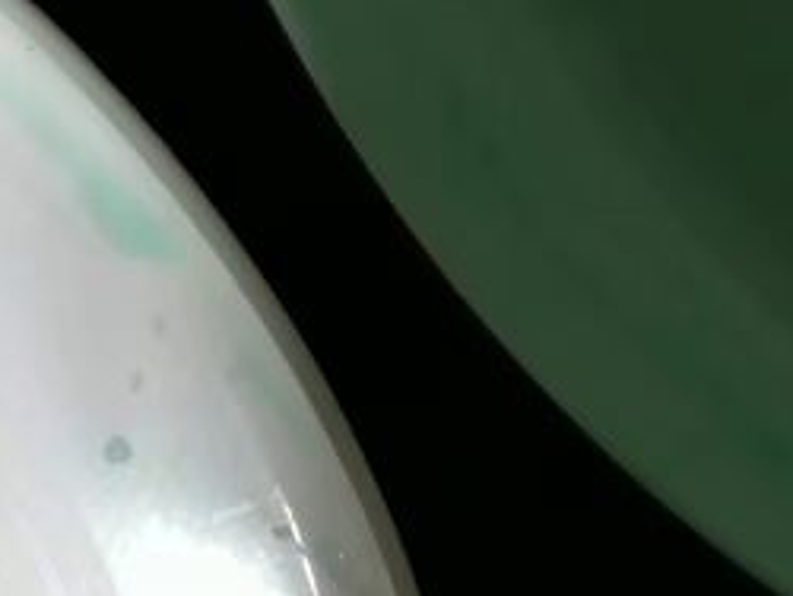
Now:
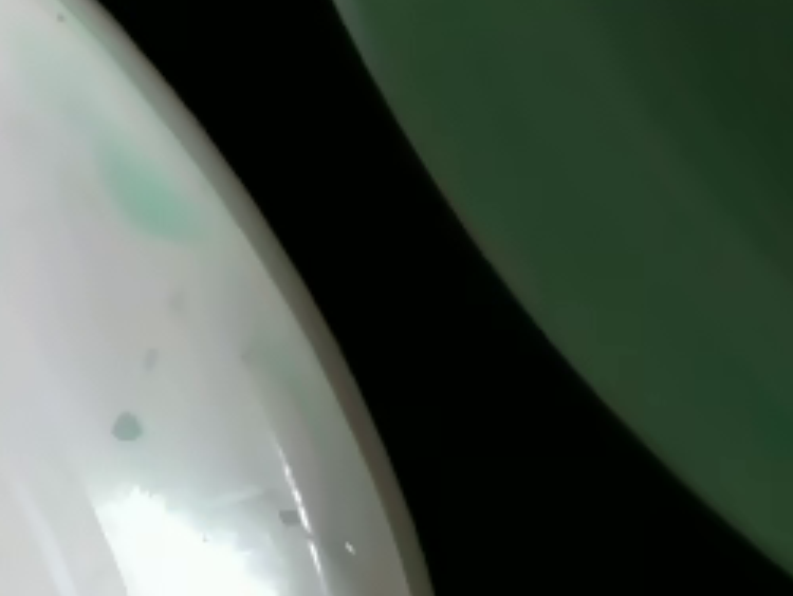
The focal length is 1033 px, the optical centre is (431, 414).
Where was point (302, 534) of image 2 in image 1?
[295, 547]
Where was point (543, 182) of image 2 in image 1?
[521, 190]
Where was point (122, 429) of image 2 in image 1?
[112, 451]
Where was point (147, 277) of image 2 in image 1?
[140, 302]
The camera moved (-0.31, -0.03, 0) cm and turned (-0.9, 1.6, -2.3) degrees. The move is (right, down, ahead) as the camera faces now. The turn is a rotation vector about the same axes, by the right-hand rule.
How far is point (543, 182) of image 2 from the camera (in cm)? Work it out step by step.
Match in image 1: (521, 190)
Lens distortion: small
With the camera's turn undone = (521, 190) rotated by (0.9, -1.6, 2.3) degrees = (502, 177)
Disparity in x = 502 - 543 = -41 px
Pixels from centre = 502 - 431 = 71 px
Depth = (focal length * move right - pixels from centre * move ahead) / disparity = (1033 * (-0.31) - 71 * 0) / (-41) = (-320.23 - 0) / (-41) = -320.23 / (-41) = 7.8 cm
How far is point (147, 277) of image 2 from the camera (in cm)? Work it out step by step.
Match in image 1: (140, 302)
Lens distortion: small
With the camera's turn undone = (140, 302) rotated by (0.9, -1.6, 2.3) degrees = (113, 272)
Disparity in x = 113 - 147 = -34 px
Pixels from centre = 113 - 431 = -318 px
Depth = (focal length * move right - pixels from centre * move ahead) / disparity = (1033 * (-0.31) - (-318) * 0) / (-34) = (-320.23 - 0) / (-34) = -320.23 / (-34) = 9.4 cm
